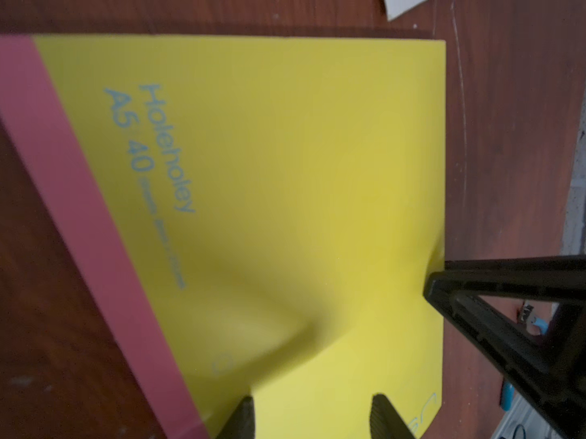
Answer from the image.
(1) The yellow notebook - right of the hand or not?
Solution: no
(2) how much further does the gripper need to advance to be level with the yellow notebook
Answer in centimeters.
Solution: 1.9
